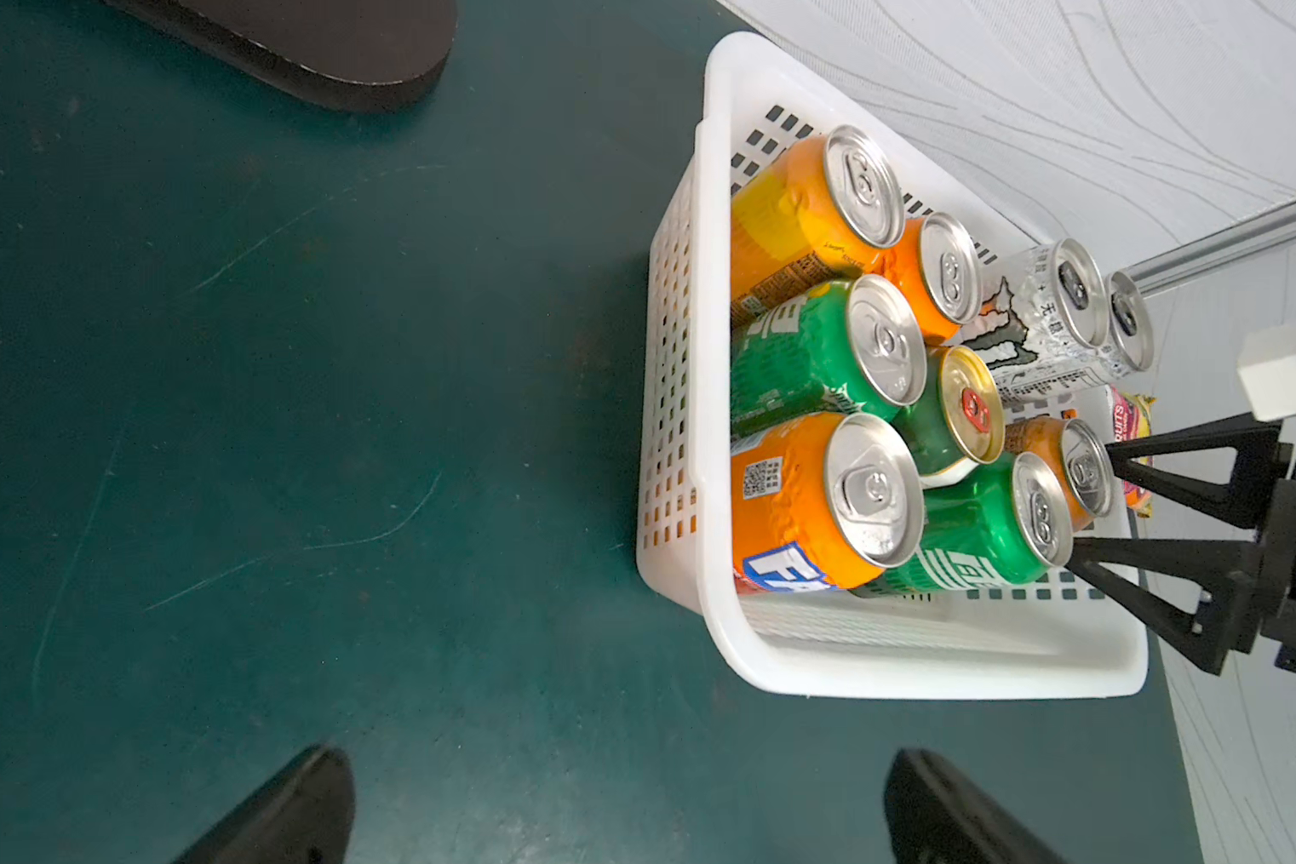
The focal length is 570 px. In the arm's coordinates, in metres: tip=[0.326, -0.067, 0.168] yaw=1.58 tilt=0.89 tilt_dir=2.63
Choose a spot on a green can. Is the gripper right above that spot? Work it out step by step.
Green can: at (830, 352)
Spot straight below the gripper: (409, 697)
Gap right in the picture ≈ 0.124 m
Gap up in the picture ≈ 0.122 m
Picture right, in the arm's axes = (cos(yaw), sin(yaw)) = (cos(1.58), sin(1.58)) = (-0.009, 1.000)
Picture up, in the arm's axes = (-sin(yaw), cos(yaw)) = (-1.000, -0.009)
Move = gap right × picture right + gap up × picture up = 0.124 × (-0.009, 1.000) + 0.122 × (-1.000, -0.009) = (-0.123, 0.123) m
Goal = tip + move = (0.326, -0.067) + (-0.123, 0.123) = (0.203, 0.056) m
Distance to move = √((-0.123)² + 0.123²) = 0.174 m
Lined up (within 0.02 m)? 0.174 ≥ 0.02, so no
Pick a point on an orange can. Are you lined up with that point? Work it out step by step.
Orange can: at (825, 477)
Spot straight below the gripper: (409, 697)
Gap right in the picture ≈ 0.106 m
Gap up in the picture ≈ 0.071 m
Picture right, in the arm's axes = (cos(yaw), sin(yaw)) = (cos(1.58), sin(1.58)) = (-0.009, 1.000)
Picture up, in the arm's axes = (-sin(yaw), cos(yaw)) = (-1.000, -0.009)
Move = gap right × picture right + gap up × picture up = 0.106 × (-0.009, 1.000) + 0.071 × (-1.000, -0.009) = (-0.072, 0.105) m
Goal = tip + move = (0.326, -0.067) + (-0.072, 0.105) = (0.254, 0.038) m
Distance to move = √((-0.072)² + 0.105²) = 0.127 m
Lined up (within 0.02 m)? 0.127 ≥ 0.02, so no
